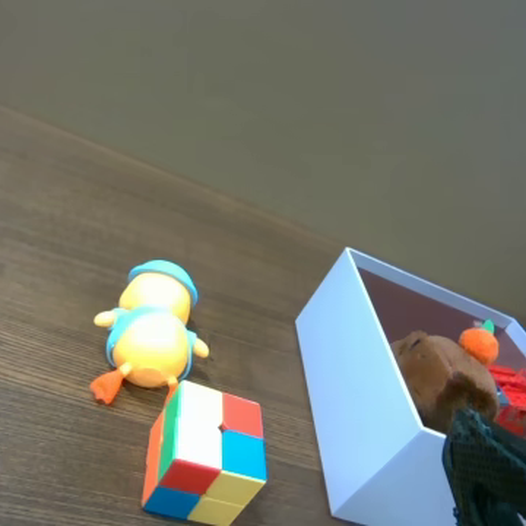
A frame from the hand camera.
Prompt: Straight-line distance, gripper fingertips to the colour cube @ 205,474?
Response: around 14.9 cm

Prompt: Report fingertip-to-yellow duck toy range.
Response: around 20.1 cm

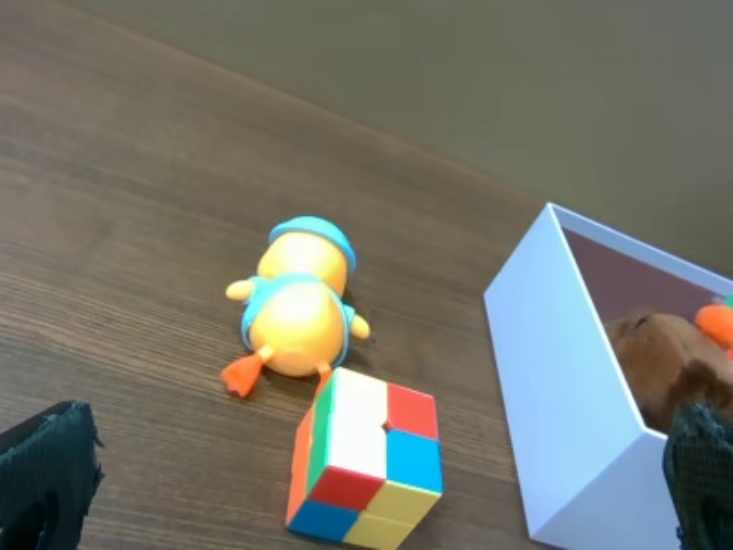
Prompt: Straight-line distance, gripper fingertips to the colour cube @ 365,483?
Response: around 14.7 cm

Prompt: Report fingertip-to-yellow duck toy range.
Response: around 20.0 cm

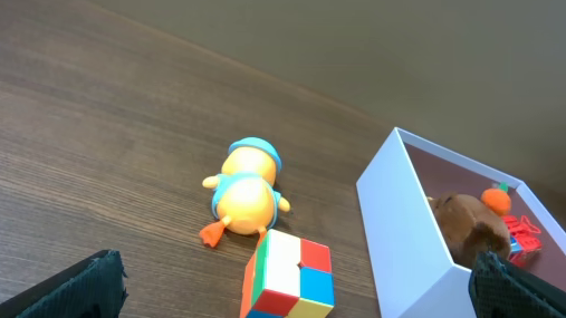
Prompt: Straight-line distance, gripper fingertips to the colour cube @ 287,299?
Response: around 14.8 cm

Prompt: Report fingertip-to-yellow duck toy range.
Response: around 20.1 cm

